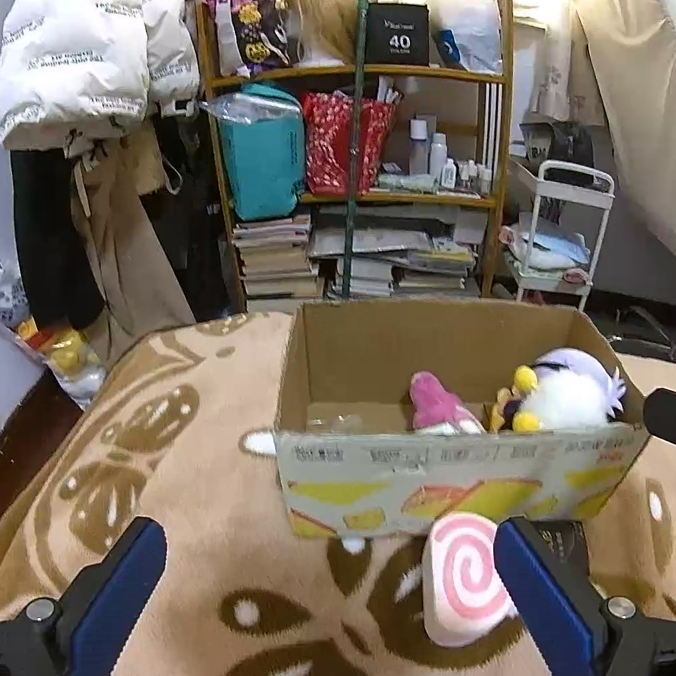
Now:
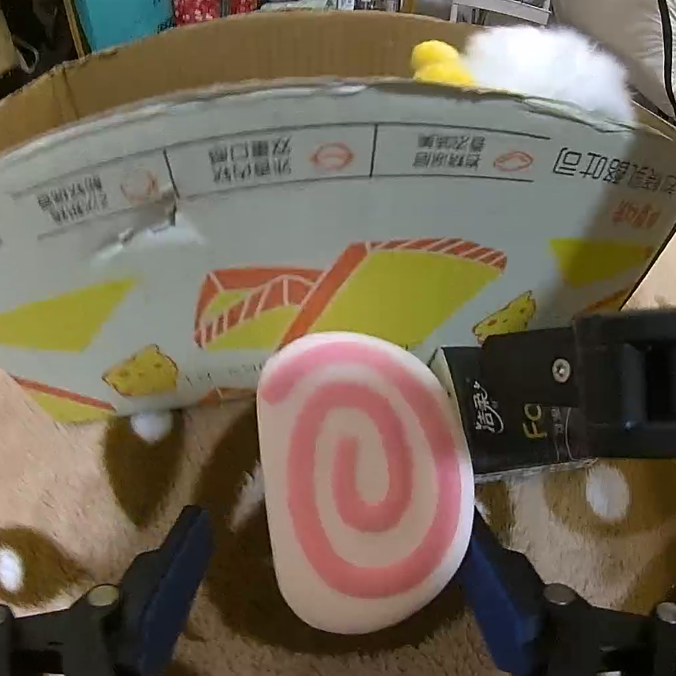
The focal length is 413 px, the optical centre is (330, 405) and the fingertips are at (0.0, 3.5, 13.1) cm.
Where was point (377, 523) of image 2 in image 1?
[477, 589]
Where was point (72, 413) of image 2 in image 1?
[309, 532]
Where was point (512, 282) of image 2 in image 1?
[544, 491]
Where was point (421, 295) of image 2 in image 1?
[504, 497]
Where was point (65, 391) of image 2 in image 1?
[316, 520]
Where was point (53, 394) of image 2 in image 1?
[308, 521]
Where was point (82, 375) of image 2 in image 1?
[332, 515]
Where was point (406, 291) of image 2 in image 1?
[498, 496]
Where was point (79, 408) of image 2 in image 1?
[316, 530]
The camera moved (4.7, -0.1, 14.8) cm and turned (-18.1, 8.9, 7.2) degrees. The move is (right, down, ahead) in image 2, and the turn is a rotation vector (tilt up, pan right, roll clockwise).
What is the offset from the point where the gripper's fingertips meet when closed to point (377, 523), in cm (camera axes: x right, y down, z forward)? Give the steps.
In image 1: (477, 589)
Lens distortion: too large to triangulate
Depth: about 9.1 cm
Right of the camera = (x - centre x) * depth / focal length = (377 - 330) * 9.1 / 413 = 1.0 cm
Down from the camera = (y - centre y) * depth / focal length = (523 - 405) * 9.1 / 413 = 2.6 cm
Offset = (right, down, depth) - fingertips = (1.0, 2.6, 9.1) - (0.0, 3.5, 13.1) = (1.0, -0.9, -4.0) cm
Would closing now pinch that exact spot? no
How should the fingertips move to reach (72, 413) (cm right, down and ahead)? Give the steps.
In image 1: (309, 532)
Lens distortion: too large to triangulate
Depth: about 13.4 cm
Right of the camera: about -9.7 cm
Down from the camera: about 0.3 cm
Offset = (right, down, depth) - fingertips = (-9.7, 0.3, 13.4) - (0.0, 3.5, 13.1) = (-9.7, -3.2, 0.3) cm
Would closing now pinch that exact spot? no
